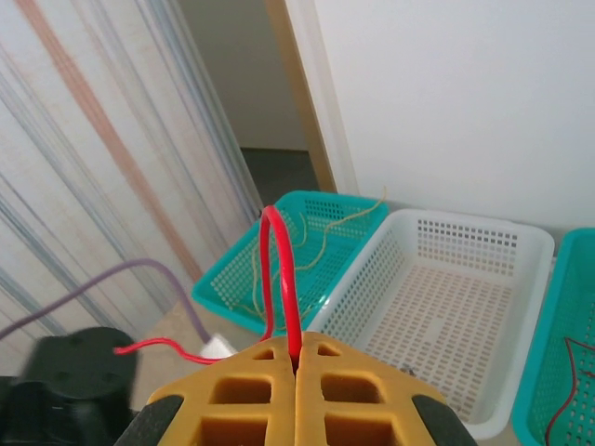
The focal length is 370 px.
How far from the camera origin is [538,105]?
1.804 ft

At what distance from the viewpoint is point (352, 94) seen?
2.431 ft

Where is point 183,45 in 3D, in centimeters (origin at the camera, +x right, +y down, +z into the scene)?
(-24.3, -38.2, 79.1)

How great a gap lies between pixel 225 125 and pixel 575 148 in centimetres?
71.6

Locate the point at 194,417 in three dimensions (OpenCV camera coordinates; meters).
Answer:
(-0.016, 0.032, 0.059)

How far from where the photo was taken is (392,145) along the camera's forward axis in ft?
2.494

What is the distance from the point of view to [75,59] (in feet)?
2.170

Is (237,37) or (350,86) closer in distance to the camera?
(350,86)

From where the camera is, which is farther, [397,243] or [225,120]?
[225,120]

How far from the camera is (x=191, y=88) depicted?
843 millimetres

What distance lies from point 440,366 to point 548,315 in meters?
0.166

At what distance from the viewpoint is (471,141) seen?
0.650 m

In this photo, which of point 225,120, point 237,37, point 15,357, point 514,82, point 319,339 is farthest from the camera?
point 237,37

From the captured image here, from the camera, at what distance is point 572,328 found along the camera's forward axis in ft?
1.701

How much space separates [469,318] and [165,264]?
0.661m

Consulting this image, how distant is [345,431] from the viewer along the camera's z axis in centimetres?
6.1

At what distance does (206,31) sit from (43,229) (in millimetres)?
2592

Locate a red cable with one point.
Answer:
[284,269]
